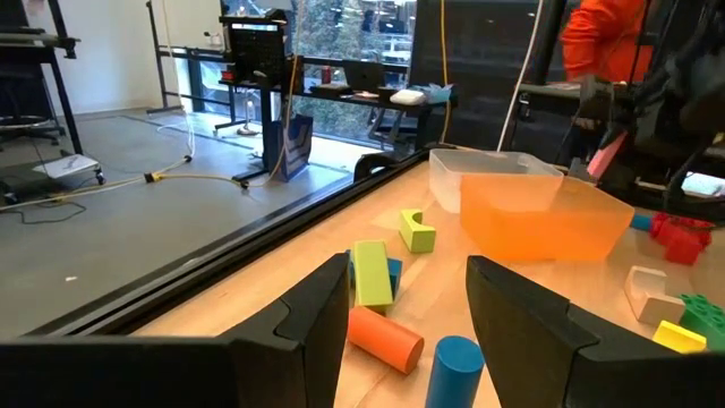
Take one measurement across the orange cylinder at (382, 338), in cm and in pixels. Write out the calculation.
Actual span ≈ 2.9 cm
Edges: (374, 354), (392, 320)
Span in the image = √((392 − 374)² + (354 − 320)²) = 38 px
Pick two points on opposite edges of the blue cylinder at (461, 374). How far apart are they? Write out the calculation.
Actual span ≈ 2.8 cm
Edges: (431, 369), (479, 378)
Span in the image = √((479 − 431)² + (378 − 369)²) = 49 px
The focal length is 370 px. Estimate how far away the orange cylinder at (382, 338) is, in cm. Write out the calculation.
Distance = focal length × actual span / span in the image = 370 × 2.9 / 38 = 28.2 cm
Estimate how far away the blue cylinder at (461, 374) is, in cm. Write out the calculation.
Distance = focal length × actual span / span in the image = 370 × 2.8 / 49 = 21.1 cm
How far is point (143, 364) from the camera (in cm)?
3.5
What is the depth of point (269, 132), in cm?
296.5
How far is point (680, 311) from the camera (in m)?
0.336
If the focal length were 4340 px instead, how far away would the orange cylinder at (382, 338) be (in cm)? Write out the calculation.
Distance = focal length × actual span / span in the image = 4340 × 2.9 / 38 = 331.2 cm
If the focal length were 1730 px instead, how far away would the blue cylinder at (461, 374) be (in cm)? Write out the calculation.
Distance = focal length × actual span / span in the image = 1730 × 2.8 / 49 = 98.9 cm
